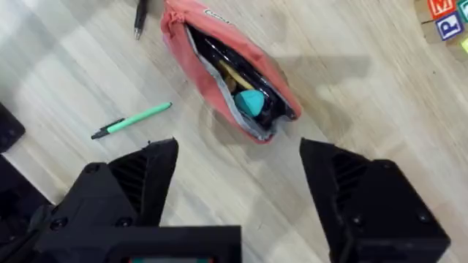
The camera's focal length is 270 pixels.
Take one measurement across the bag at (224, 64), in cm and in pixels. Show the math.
Physical size ~ 8.6 cm
Endpoints: (197, 86), (252, 43)
Size in pixels = sqrt((252 - 197)**2 + (86 - 43)**2) = 70 px
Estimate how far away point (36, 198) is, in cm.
95.3
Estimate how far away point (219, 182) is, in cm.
45.0
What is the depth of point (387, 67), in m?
0.390
